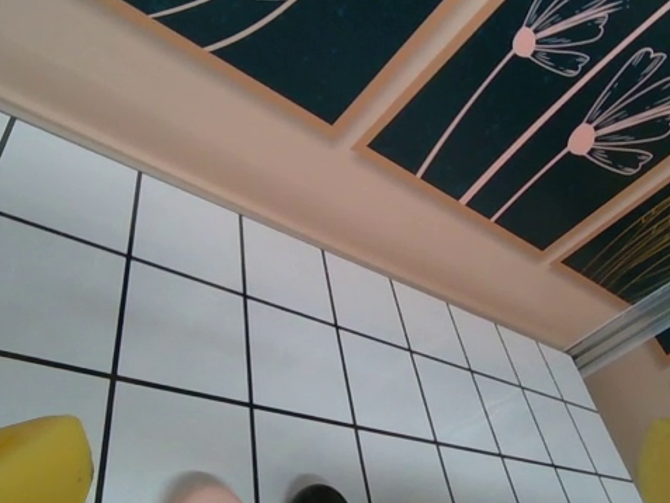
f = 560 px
Prompt: How far back from the lens is the spot at column 84, row 388? Reply in plain English.
Response: 13.1 inches.

Prompt: Does the spot at column 378, row 413 lie beyond 8 inches of the camera? Return a boolean.
Response: true

Prompt: How far is the spot at column 531, row 11 from me, looking through this camera? Reply in plain English.
Response: About 18.3 inches.

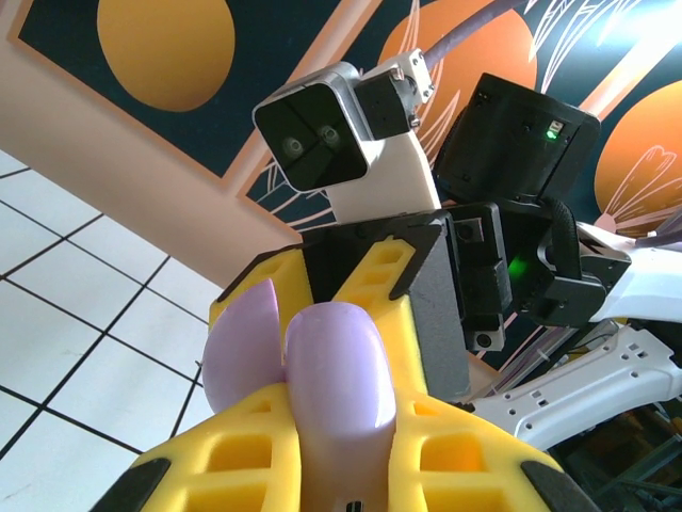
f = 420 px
Prompt: How far back from the lens is the spot at column 174, row 463? Reply in plain English.
Response: 2.5 inches.

Prompt: Does the spot at column 165, row 239 lie beyond 60 inches of the camera? Return a boolean.
Response: false

Prompt: How far is the spot at column 343, row 425 from me, looking through this camera? Reply in plain English.
Response: About 2.8 inches.

